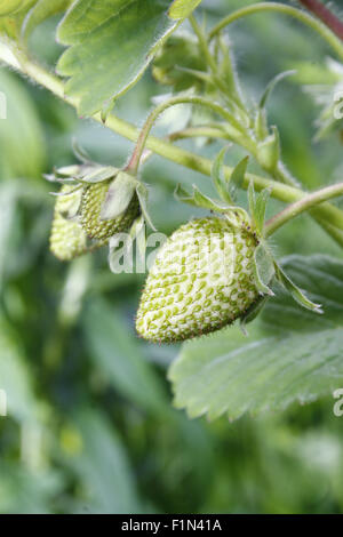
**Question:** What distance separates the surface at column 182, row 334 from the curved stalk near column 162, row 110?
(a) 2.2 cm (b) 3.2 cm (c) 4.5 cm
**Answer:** c

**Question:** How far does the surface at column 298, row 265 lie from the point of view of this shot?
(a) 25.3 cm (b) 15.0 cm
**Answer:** a

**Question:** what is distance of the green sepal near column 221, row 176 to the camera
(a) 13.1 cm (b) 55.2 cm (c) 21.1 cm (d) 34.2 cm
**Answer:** c

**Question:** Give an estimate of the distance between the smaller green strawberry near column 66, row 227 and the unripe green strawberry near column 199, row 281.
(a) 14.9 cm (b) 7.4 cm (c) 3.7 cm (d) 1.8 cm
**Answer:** c

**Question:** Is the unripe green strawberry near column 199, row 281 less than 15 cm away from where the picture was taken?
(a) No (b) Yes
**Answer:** a

